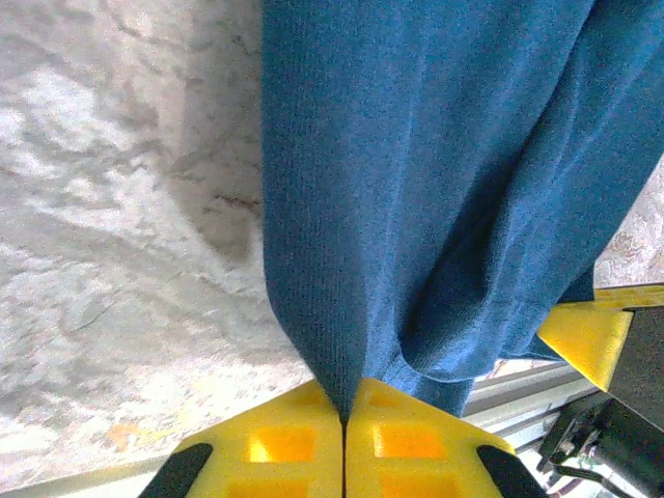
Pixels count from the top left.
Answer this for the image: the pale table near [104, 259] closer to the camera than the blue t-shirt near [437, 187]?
yes
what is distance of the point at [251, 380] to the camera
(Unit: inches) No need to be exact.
approximately 5 in
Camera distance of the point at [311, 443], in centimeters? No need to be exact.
approximately 7 cm
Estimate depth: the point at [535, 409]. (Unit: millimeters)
approximately 286 mm
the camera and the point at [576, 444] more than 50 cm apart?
no
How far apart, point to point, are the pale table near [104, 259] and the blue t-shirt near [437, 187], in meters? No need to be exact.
approximately 0.09 m
